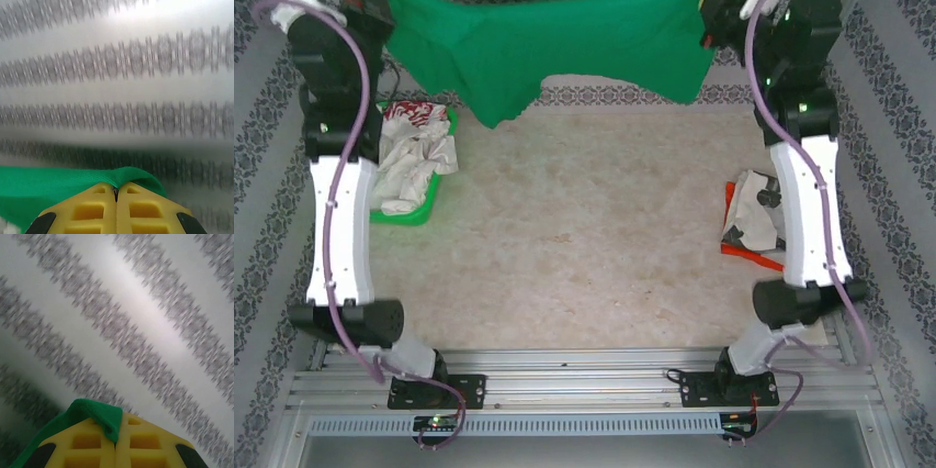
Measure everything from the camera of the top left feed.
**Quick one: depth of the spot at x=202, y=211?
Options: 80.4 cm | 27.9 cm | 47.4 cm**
47.4 cm

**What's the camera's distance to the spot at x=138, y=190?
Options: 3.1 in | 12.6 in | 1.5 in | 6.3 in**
3.1 in

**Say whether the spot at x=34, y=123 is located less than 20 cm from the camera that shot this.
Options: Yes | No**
No

